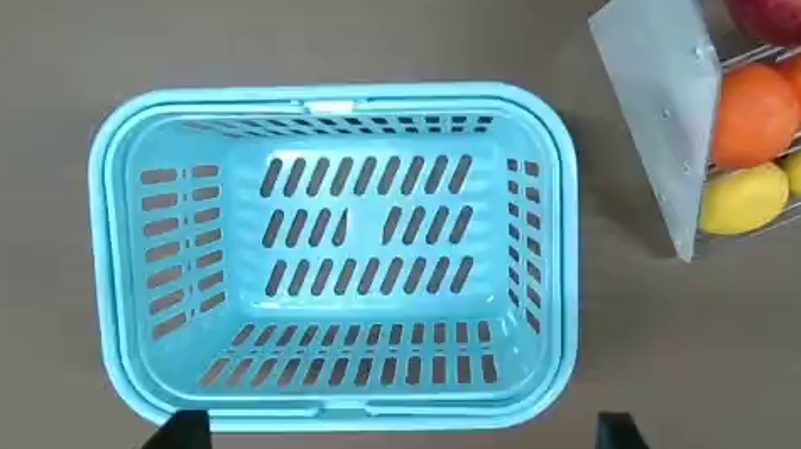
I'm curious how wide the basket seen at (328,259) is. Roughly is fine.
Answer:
320 mm
